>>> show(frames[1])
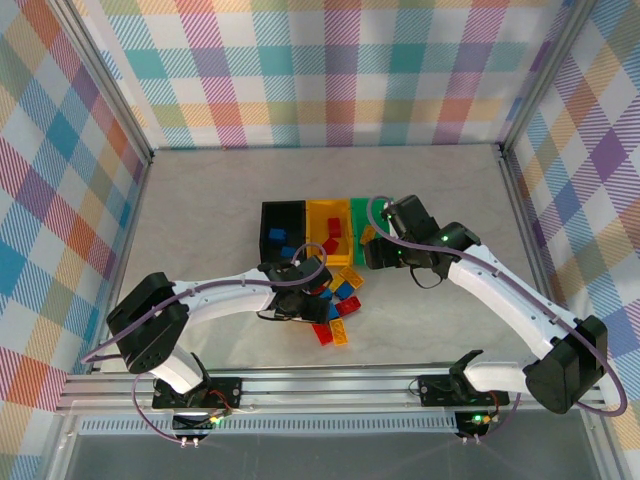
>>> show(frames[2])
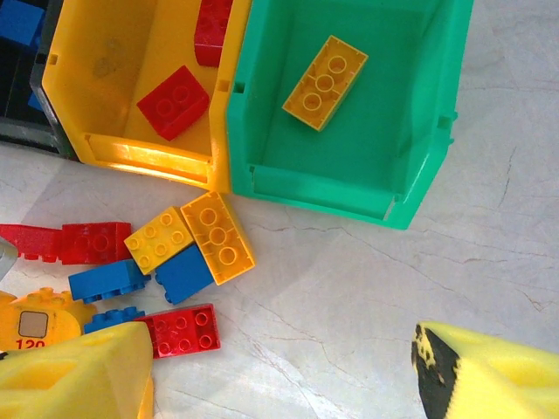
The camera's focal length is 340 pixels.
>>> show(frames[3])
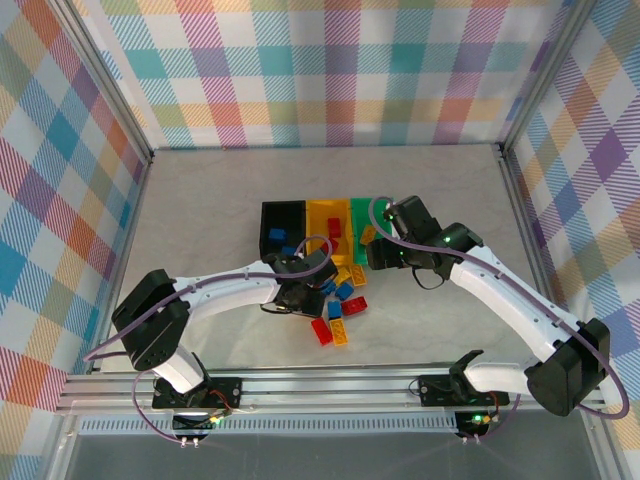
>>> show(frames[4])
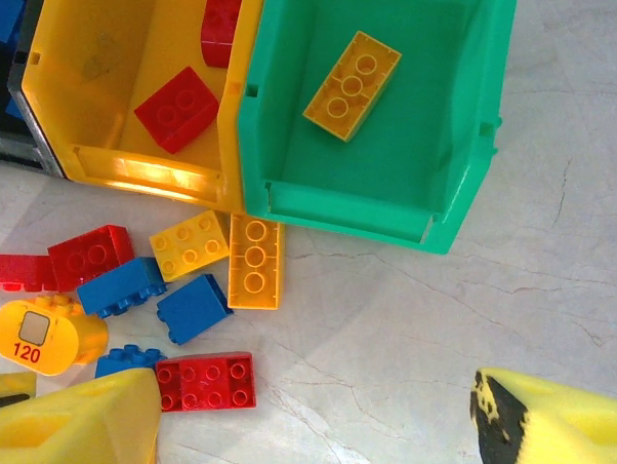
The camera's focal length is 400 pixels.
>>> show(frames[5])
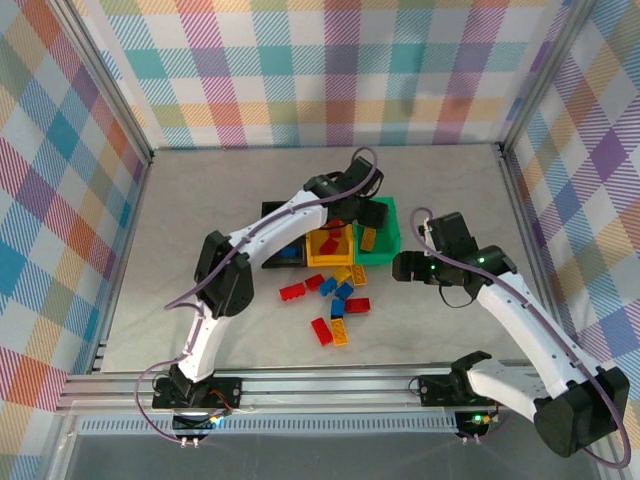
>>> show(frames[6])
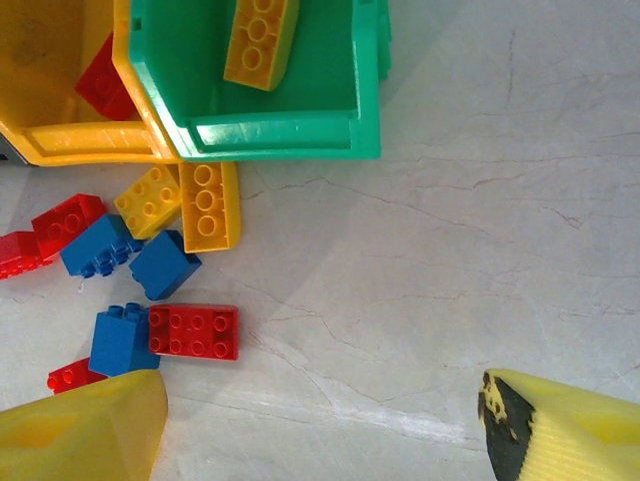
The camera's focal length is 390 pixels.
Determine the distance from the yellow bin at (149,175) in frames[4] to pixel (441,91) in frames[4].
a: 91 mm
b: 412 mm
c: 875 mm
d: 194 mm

d

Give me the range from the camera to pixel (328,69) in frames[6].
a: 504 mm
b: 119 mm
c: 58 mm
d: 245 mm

d

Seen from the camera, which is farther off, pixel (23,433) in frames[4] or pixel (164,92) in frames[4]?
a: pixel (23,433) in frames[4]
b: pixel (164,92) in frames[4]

b

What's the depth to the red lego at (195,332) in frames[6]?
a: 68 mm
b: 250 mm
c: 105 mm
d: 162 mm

b

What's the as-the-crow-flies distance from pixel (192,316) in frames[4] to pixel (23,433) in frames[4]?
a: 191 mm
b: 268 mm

a

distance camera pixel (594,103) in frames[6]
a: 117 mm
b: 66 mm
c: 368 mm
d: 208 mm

d

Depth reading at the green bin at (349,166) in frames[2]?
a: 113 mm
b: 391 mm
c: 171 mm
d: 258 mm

d

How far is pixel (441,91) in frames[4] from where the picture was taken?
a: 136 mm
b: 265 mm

b

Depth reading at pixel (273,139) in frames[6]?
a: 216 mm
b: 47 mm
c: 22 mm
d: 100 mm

a

